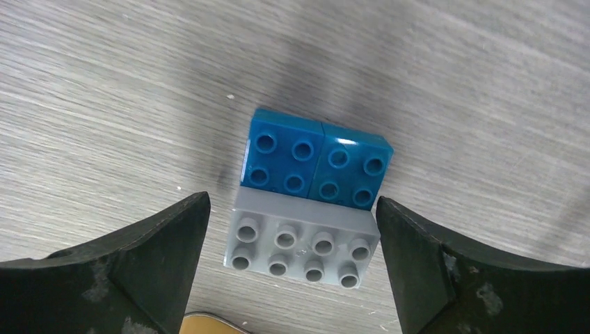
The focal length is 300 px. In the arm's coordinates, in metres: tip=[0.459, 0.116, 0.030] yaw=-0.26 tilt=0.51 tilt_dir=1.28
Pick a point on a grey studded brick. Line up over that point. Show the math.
Grey studded brick: at (303, 243)
Spot straight below the gripper: (290, 201)
Gap right in the image ≈ 0.006 m
Gap up in the image ≈ -0.008 m
Image right, in the arm's axes = (cos(yaw), sin(yaw)) = (cos(-0.26), sin(-0.26)) = (0.966, -0.257)
Image up, in the arm's axes = (-sin(yaw), cos(yaw)) = (0.257, 0.966)
Move = gap right · image right + gap up · image up = 0.006 · (0.966, -0.257) + (-0.008) · (0.257, 0.966) = (0.004, -0.009) m
Target = tip + move = (0.459, 0.116) + (0.004, -0.009) = (0.463, 0.107) m
Length of the move = √(0.004² + (-0.009)²) = 0.010 m
Lined up already (within 0.02 m)? 0.010 < 0.02, so yes
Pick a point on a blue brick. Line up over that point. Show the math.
Blue brick: at (316, 165)
Spot straight below the gripper: (290, 201)
Gap right in the image ≈ 0.012 m
Gap up in the image ≈ 0.022 m
Image right, in the arm's axes = (cos(yaw), sin(yaw)) = (cos(-0.26), sin(-0.26)) = (0.966, -0.257)
Image up, in the arm's axes = (-sin(yaw), cos(yaw)) = (0.257, 0.966)
Move = gap right · image right + gap up · image up = 0.012 · (0.966, -0.257) + 0.022 · (0.257, 0.966) = (0.017, 0.018) m
Target = tip + move = (0.459, 0.116) + (0.017, 0.018) = (0.476, 0.134) m
Length of the move = √(0.017² + 0.018²) = 0.025 m
Lined up already (within 0.02 m)? 0.025 ≥ 0.02, so no
